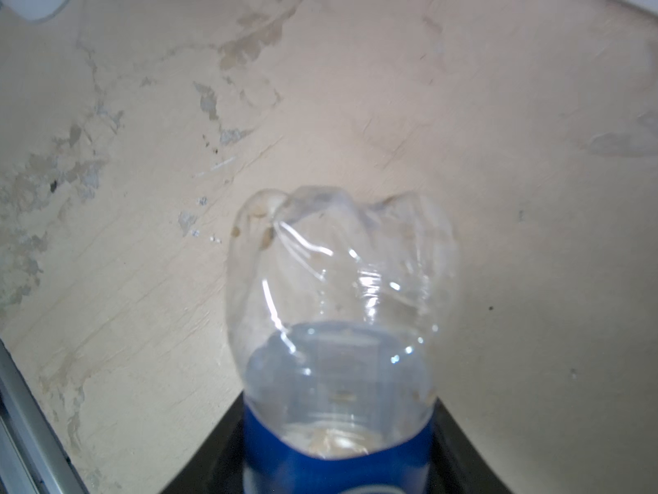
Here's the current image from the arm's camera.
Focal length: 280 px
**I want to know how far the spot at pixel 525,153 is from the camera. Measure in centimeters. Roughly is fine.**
16 centimeters

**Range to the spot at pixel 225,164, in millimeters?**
212 millimeters

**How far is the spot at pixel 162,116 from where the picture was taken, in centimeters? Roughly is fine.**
24 centimeters

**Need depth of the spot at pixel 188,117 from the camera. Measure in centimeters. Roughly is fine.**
23 centimeters

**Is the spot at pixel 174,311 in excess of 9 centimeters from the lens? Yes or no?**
yes

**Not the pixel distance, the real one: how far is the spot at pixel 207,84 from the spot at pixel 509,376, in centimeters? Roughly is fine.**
28 centimeters

